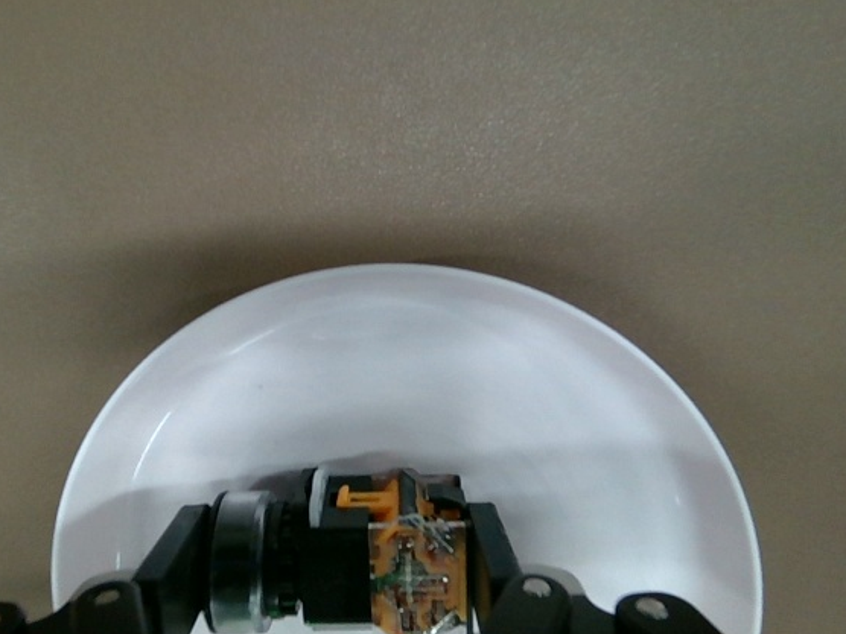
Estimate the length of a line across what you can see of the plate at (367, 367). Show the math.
True span ≈ 16.3 cm
Opposite edges: (93, 425), (734, 471)
Apparent span = √((734 − 93)² + (471 − 425)²) = 643 px
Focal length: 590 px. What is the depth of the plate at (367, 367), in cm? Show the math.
Distance from the camera = focal length × true span ÷ apparent span = 590 × 16.3 ÷ 643 = 15.0 cm
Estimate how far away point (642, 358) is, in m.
0.146
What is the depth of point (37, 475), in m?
0.174
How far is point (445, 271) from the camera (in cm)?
14.2
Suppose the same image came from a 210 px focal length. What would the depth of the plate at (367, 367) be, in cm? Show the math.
Distance from the camera = focal length × true span ÷ apparent span = 210 × 16.3 ÷ 643 = 5.3 cm
